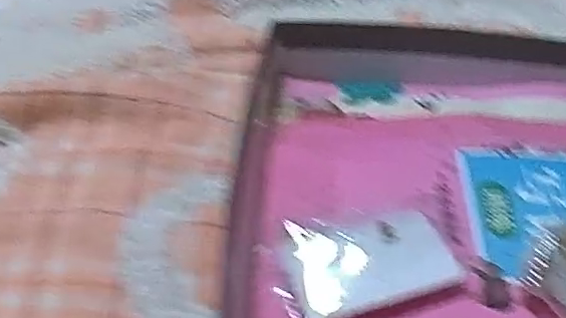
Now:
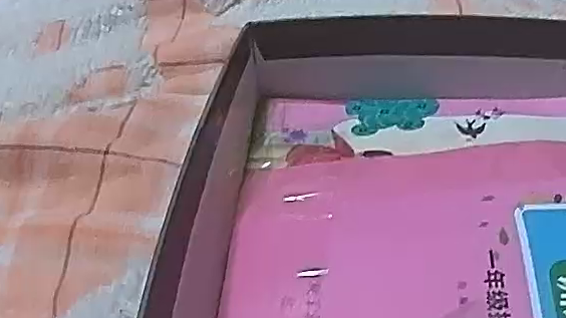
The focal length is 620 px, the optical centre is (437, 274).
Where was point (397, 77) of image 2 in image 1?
[374, 67]
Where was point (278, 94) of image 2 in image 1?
[287, 74]
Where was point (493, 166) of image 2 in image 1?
[443, 128]
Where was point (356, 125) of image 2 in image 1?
[344, 97]
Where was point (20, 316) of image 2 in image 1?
[103, 205]
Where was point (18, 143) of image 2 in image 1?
[92, 92]
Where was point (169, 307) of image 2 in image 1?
[242, 182]
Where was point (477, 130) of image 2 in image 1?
[431, 106]
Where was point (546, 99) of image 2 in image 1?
[480, 88]
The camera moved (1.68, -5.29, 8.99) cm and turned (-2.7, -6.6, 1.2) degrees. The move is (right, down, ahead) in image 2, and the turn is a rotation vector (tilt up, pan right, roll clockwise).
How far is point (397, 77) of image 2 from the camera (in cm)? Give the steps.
In image 1: (374, 67)
Lens distortion: too large to triangulate
Depth ~ 24.2 cm
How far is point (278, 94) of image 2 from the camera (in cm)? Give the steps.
In image 1: (287, 74)
Lens distortion: too large to triangulate
Depth ~ 24.0 cm
